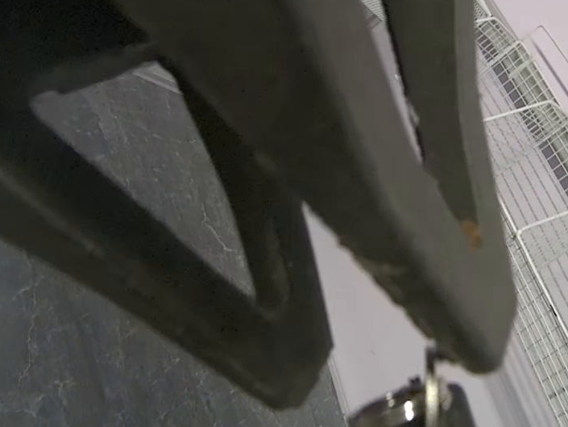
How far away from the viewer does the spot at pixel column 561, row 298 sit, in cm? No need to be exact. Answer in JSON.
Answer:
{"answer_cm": 54}
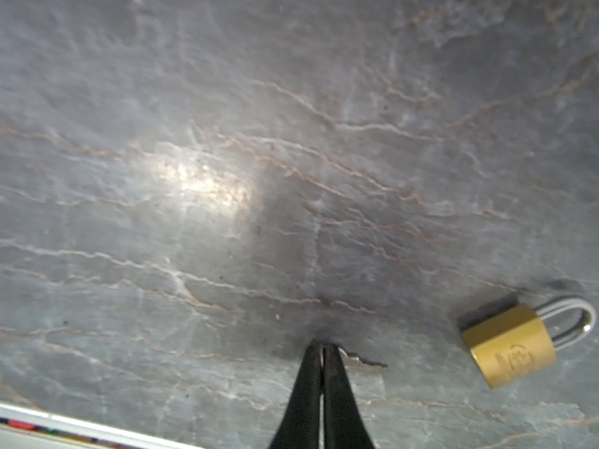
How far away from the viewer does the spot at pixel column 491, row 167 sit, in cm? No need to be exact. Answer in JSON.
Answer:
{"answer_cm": 7}
